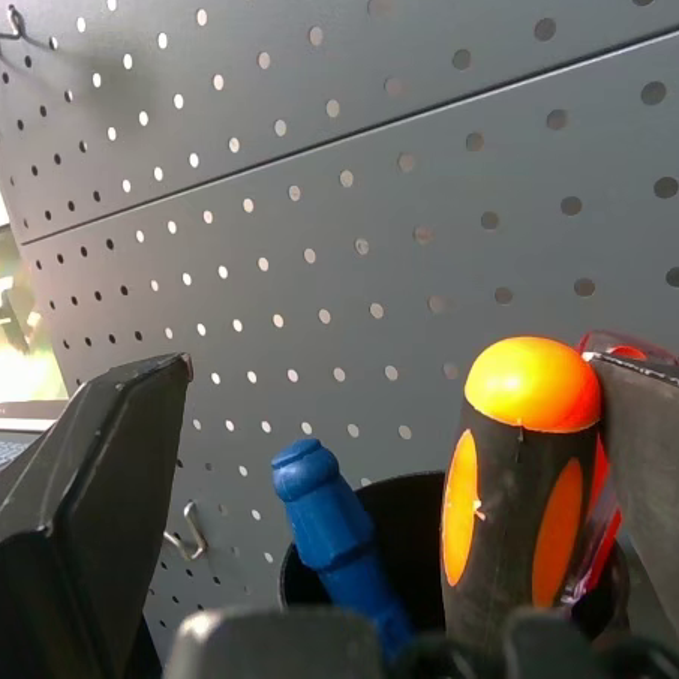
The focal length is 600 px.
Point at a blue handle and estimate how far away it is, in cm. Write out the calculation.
Position in the image: (329, 529)
Endpoints: (307, 567), (373, 534)
Span in pixels = √((373 − 307)² + (567 − 534)²) = 74 px
Real span ≈ 2.0 cm
Depth = focal length × real span ÷ span in pixels = 600 × 2.0 ÷ 74 = 16.2 cm
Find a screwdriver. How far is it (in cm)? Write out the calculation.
Position in the image: (520, 477)
Endpoints: (447, 479), (588, 507)
Span in pixels = √((588 − 447)² + (507 − 479)²) = 144 px
Real span ≈ 2.4 cm
Depth = focal length × real span ÷ span in pixels = 600 × 2.4 ÷ 144 = 10.0 cm
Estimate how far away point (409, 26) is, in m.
0.21
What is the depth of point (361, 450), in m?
0.29
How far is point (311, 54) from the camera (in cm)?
23.6
